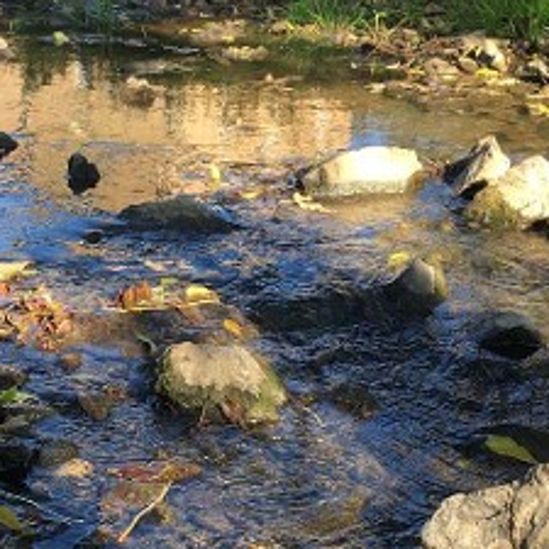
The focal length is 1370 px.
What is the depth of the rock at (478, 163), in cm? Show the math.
Edge pixels: (450, 194), (508, 155)
True span ≈ 33.2 cm
Span in pixels = √((508 - 450)² + (194 - 155)²) = 70 px
Distance = focal length · true span / span in pixels = 1370 · 33.2 / 70 = 649.8 cm
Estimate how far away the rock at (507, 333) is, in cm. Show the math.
Edge pixels: (478, 338), (543, 338)
True span ≈ 23.0 cm
Span in pixels = 543 - 478 = 65 px
Distance = focal length · true span / span in pixels = 1370 · 23.0 / 65 = 484.8 cm
